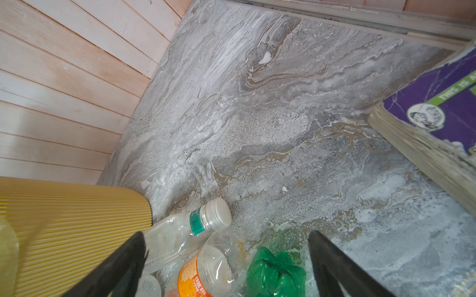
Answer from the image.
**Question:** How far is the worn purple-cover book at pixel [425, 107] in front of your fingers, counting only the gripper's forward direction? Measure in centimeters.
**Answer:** 7.4 centimeters

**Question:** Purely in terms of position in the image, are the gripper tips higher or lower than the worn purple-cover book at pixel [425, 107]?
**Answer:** lower

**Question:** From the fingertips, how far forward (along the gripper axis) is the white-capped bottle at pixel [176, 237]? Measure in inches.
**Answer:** 3.8 inches

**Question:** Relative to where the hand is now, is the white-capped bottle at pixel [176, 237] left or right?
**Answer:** left

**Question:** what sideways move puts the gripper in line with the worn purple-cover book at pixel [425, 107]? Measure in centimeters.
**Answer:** right by 16.0 centimeters

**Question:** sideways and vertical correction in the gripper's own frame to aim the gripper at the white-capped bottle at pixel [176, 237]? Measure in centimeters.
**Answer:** left by 7.7 centimeters, down by 12.8 centimeters

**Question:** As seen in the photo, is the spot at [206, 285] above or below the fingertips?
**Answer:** below

